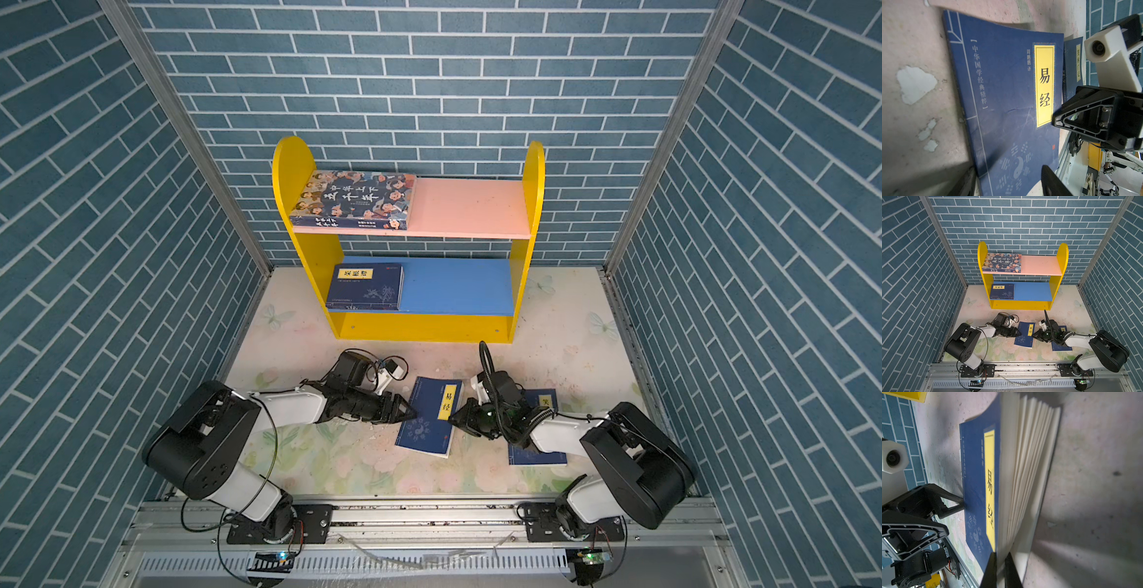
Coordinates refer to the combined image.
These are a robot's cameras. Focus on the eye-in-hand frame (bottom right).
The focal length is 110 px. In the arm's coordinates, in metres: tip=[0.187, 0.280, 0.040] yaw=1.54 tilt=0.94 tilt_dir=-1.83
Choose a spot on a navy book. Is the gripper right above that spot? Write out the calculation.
Navy book: at (975, 476)
Going straight down, the gripper lands at: (1013, 547)
Offset right in the picture ≈ -0.060 m
Offset up in the picture ≈ 0.056 m
Picture right, in the arm's axes = (cos(yaw), sin(yaw)) = (cos(1.54), sin(1.54)) = (0.031, 1.000)
Picture up, in the arm's axes = (-sin(yaw), cos(yaw)) = (-1.000, 0.031)
Move = offset right × picture right + offset up × picture up = -0.060 × (0.031, 1.000) + 0.056 × (-1.000, 0.031) = (-0.058, -0.058) m
Target = tip + move = (0.187, 0.280) + (-0.058, -0.058) = (0.129, 0.222) m
Distance to move = √((-0.058)² + (-0.058)²) = 0.082 m
Lined up (within 0.02 m)? 0.082 ≥ 0.02, so no
